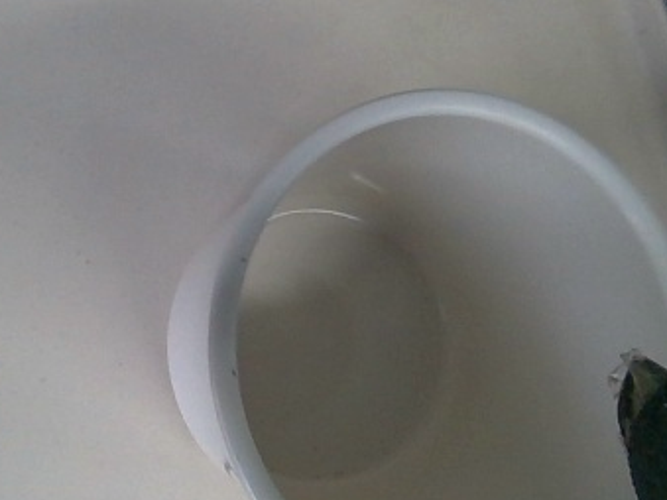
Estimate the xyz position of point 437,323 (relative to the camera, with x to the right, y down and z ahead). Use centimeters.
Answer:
(2.9, 2.1, 23.3)

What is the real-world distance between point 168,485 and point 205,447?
1.4cm

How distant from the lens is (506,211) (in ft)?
0.583

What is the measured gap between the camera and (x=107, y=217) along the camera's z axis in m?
0.212

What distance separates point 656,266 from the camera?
15.7cm

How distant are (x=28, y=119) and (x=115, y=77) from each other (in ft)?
0.090

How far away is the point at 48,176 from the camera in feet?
0.684

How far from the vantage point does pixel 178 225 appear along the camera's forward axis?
0.714 feet

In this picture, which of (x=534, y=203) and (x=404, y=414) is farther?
(x=404, y=414)

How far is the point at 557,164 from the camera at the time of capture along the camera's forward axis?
0.159 meters

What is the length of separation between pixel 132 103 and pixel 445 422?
0.125 meters

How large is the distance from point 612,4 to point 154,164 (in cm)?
16.7

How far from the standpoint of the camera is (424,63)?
251mm

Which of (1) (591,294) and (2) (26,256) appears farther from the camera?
(2) (26,256)

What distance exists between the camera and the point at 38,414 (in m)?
0.199

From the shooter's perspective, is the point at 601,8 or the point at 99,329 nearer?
the point at 99,329

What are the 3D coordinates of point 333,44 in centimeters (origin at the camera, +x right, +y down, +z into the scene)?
(0.0, -6.3, 24.2)

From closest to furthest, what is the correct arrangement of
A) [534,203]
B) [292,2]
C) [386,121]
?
[386,121], [534,203], [292,2]

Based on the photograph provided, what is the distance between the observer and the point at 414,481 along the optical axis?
0.211 meters

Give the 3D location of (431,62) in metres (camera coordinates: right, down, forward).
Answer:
(0.030, -0.059, 0.252)

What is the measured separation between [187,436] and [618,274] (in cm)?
11.5

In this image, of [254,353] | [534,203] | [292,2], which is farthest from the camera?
[292,2]

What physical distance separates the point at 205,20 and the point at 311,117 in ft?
0.141
